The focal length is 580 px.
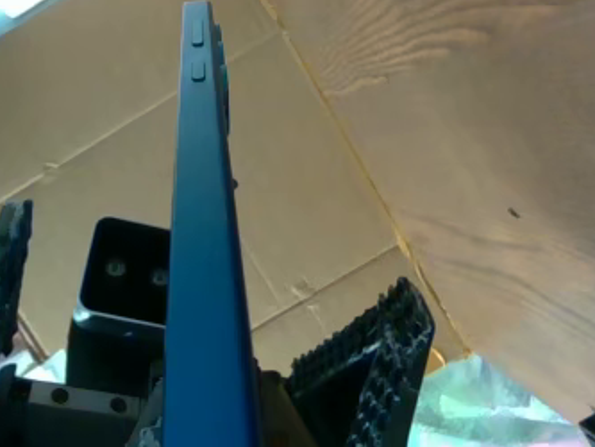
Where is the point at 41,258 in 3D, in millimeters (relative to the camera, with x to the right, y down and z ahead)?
(-401, 55, 863)

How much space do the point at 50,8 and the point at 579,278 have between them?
2.495ft

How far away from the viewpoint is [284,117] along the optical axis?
2.949 feet

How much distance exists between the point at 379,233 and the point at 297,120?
0.22 meters

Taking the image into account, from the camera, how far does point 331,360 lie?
17.4 cm

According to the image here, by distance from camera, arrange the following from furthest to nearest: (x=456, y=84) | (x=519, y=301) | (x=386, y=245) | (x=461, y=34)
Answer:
(x=386, y=245) → (x=519, y=301) → (x=456, y=84) → (x=461, y=34)

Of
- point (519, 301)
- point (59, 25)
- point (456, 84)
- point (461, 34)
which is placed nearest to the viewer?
point (461, 34)

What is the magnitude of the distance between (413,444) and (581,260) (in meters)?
0.66

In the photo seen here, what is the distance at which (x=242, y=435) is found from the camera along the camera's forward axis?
0.220 ft

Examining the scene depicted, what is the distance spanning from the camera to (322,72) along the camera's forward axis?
81.6 cm

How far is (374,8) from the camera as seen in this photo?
531 millimetres

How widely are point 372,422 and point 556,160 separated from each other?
1.025 feet

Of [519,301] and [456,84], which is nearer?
[456,84]

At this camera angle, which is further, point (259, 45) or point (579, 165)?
point (259, 45)

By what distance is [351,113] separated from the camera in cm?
81.4

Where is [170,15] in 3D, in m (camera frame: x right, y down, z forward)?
(-0.191, -0.314, 0.849)

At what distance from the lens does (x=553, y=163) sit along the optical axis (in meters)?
0.42

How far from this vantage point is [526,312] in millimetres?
636

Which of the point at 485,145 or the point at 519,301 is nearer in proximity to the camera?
the point at 485,145

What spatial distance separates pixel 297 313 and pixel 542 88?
0.63 meters

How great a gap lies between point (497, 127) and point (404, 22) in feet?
0.39

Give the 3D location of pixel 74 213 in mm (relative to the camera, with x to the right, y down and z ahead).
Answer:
(-348, -15, 863)

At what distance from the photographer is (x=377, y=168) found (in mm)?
854
